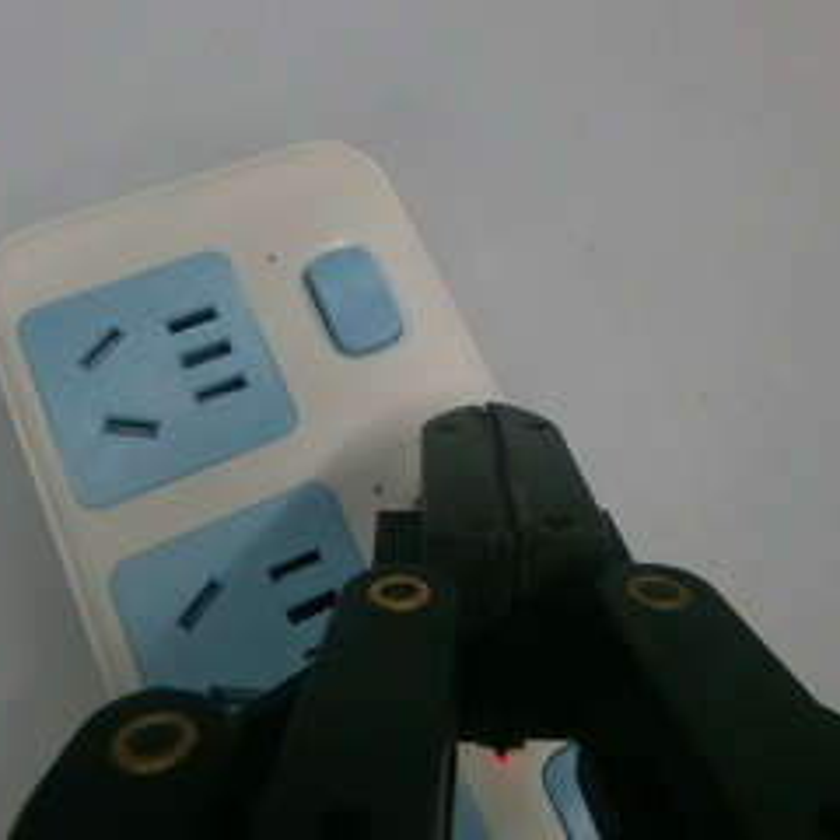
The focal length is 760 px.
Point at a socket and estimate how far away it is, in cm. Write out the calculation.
Pixel: (155, 372)
Edges: (46, 418), (261, 332)
Size in pixels = sqrt((261 - 46)**2 + (418 - 332)**2) = 232 px
Physical size ~ 3.5 cm
Distance = focal length * physical size / size in pixels = 760 * 3.5 / 232 = 11.5 cm
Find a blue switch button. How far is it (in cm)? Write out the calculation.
Pixel: (351, 299)
Edges: (333, 254), (377, 349)
Size in pixels = sqrt((377 - 333)**2 + (349 - 254)**2) = 105 px
Physical size ~ 1.8 cm
Distance = focal length * physical size / size in pixels = 760 * 1.8 / 105 = 13.0 cm
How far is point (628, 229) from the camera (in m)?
0.171
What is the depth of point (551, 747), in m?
0.092
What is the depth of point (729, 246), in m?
0.173
